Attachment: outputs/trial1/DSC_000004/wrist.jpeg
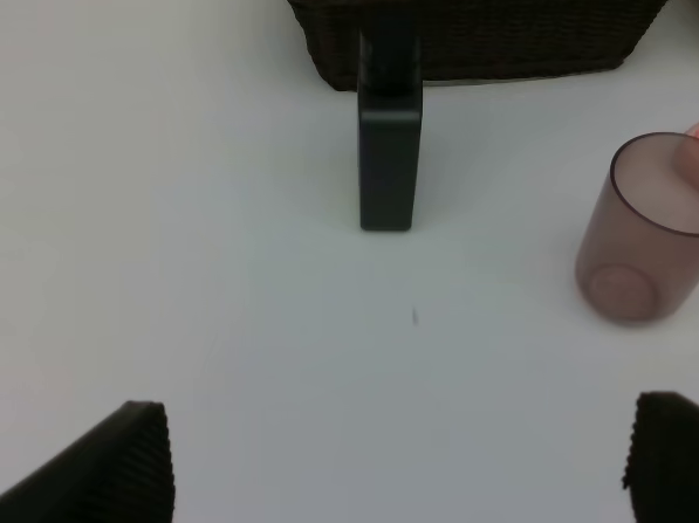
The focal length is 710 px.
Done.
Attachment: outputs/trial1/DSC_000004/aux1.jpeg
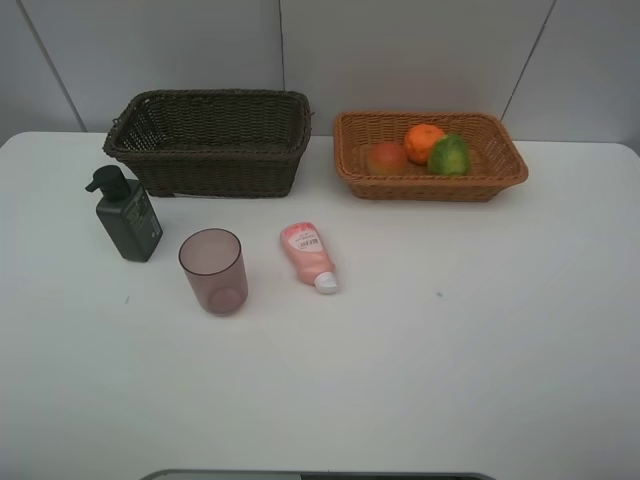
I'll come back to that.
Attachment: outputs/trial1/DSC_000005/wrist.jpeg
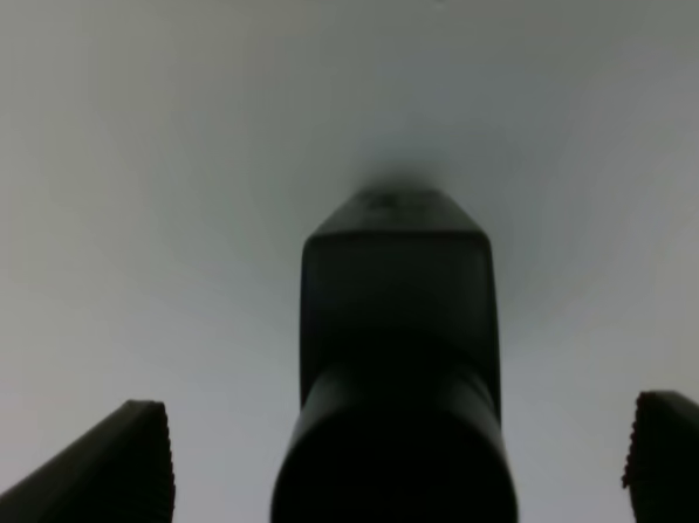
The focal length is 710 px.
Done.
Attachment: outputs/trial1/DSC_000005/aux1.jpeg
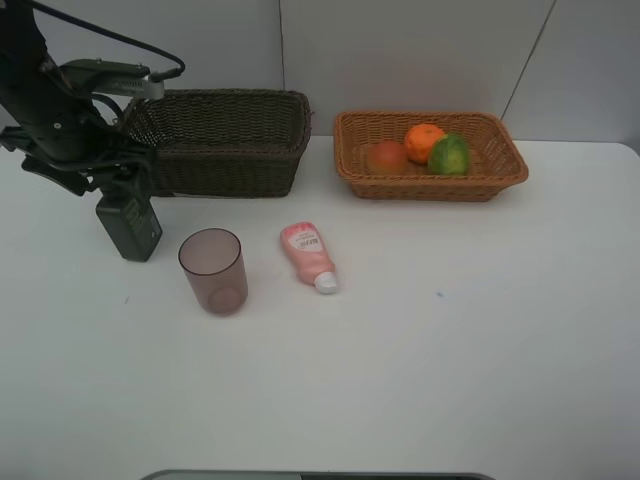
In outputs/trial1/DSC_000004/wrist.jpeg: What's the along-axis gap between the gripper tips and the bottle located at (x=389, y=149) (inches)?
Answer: 10.6 in in the pointing direction.
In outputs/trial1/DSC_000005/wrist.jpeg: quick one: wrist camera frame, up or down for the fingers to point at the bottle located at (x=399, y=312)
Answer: Up, as the camera sees it.
